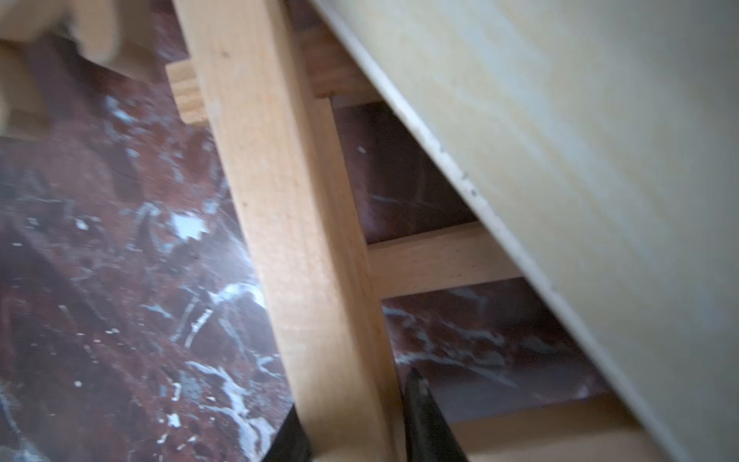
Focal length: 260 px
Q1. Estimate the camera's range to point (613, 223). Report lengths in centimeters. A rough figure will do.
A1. 5 cm

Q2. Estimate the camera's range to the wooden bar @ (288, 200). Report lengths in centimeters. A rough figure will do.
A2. 5 cm

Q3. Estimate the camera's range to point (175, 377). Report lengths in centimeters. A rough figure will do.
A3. 16 cm

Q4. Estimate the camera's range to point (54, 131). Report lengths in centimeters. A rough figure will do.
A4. 14 cm

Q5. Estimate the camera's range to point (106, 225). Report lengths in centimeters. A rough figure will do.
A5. 14 cm

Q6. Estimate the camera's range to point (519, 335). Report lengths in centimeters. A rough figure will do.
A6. 11 cm

